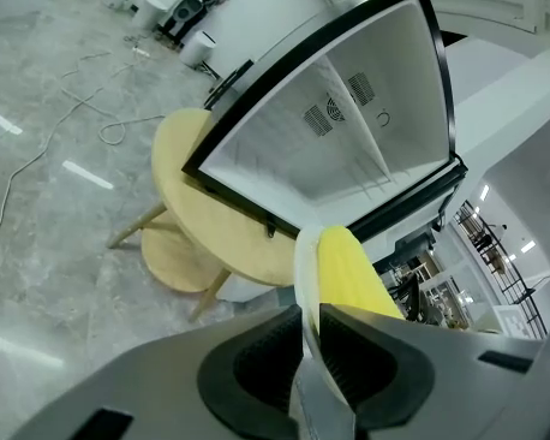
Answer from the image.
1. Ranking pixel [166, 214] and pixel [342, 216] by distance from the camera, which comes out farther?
pixel [166, 214]
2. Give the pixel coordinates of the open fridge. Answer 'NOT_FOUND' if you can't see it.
[341, 129]
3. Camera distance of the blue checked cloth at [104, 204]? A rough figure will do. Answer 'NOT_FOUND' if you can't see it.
NOT_FOUND
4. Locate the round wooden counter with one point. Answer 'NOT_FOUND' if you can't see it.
[199, 206]
